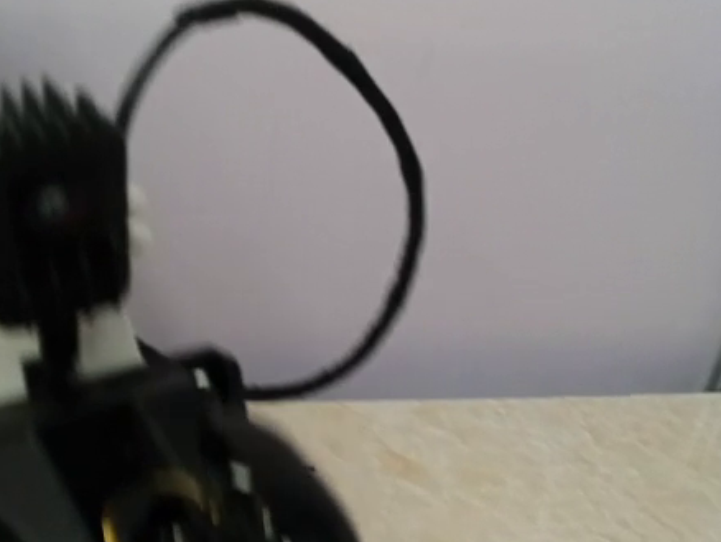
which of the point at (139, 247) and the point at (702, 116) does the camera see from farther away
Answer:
The point at (702, 116) is further.
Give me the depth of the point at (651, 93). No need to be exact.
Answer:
Roughly 74 cm.
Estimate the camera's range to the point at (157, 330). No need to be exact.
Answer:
Approximately 73 cm.
